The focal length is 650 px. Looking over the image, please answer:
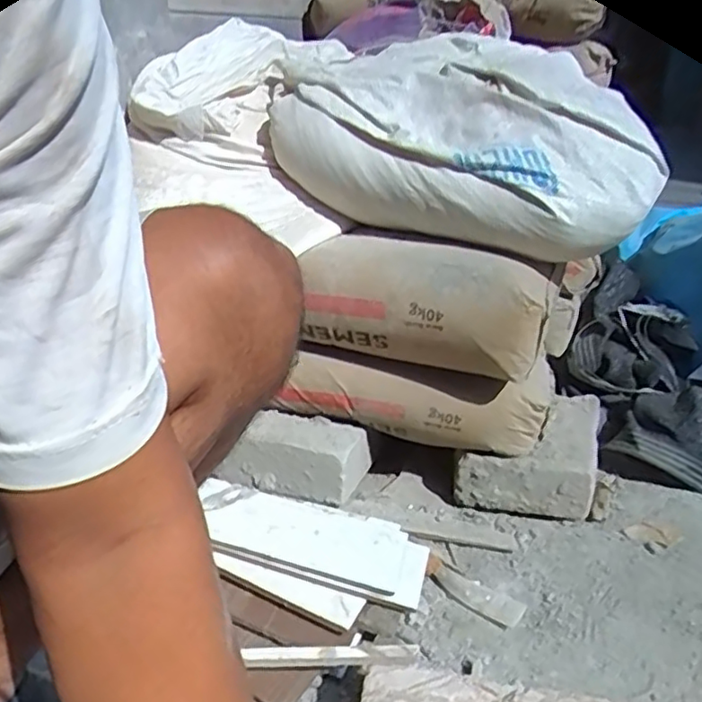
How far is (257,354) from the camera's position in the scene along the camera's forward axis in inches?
15.27

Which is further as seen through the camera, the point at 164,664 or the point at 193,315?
the point at 193,315

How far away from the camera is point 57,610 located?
11.38 inches

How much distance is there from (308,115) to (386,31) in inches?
16.08

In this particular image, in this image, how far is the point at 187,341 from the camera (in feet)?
1.177

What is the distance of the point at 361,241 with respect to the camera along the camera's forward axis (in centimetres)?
77.4

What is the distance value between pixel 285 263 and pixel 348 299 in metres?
0.348

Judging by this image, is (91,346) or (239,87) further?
(239,87)

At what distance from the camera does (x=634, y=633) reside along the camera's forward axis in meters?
0.655

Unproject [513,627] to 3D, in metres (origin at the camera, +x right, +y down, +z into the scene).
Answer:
(0.167, 0.286, 0.670)

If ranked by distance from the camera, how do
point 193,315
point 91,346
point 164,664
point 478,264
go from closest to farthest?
point 91,346, point 164,664, point 193,315, point 478,264

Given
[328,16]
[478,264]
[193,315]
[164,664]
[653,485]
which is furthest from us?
[328,16]

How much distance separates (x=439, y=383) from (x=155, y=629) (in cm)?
51.9

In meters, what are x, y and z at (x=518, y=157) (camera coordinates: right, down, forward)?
(0.182, -0.210, 0.705)

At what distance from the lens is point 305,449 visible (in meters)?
0.768

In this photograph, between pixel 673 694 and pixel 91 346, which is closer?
pixel 91 346

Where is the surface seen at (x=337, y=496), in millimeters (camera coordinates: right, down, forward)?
(-15, 173, 768)

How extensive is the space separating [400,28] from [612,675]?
998 mm

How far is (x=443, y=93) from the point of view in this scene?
2.582 ft

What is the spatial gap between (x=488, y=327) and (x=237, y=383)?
0.370 metres

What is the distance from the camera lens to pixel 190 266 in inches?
14.18

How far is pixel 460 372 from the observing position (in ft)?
2.457

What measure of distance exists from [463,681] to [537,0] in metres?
1.381
